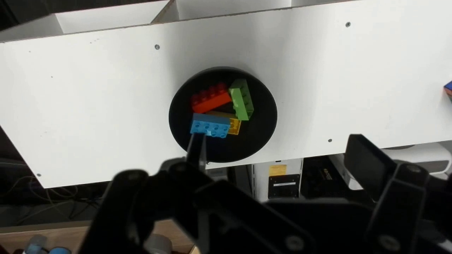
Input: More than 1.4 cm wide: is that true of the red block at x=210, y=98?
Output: Yep
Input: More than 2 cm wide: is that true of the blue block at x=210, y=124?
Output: Yep
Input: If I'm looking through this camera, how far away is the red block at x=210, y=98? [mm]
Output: From the lens, the red block at x=210, y=98 is about 434 mm away.
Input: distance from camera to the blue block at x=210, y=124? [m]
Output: The blue block at x=210, y=124 has a depth from the camera of 0.436 m.
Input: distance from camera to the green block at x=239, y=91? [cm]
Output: Along the camera's viewing axis, the green block at x=239, y=91 is 42.3 cm out.
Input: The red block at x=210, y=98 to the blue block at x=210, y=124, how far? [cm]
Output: The real-world distance between the red block at x=210, y=98 and the blue block at x=210, y=124 is approximately 4.4 cm.
